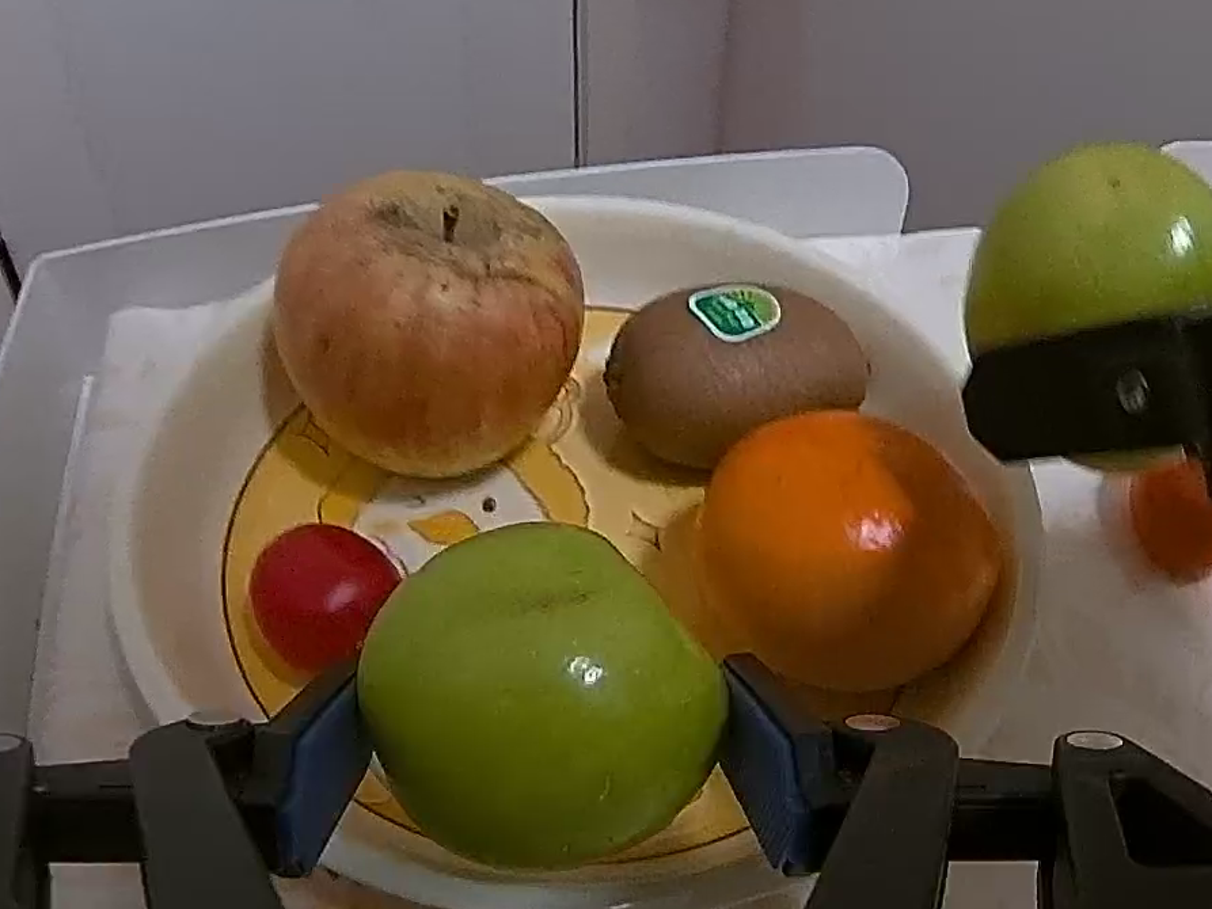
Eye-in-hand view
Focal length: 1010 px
Is the brownish apple @ column 428, row 297's width bigger than 100 mm? -> No.
Not the length, the width: how wide is the green apple @ column 542, row 712? Reply in plain English. -> 43 mm or so.
Of the two, the green apple @ column 542, row 712 and the cherry tomato @ column 323, row 585, which one is farther back? Reply in plain English. -> The cherry tomato is more distant.
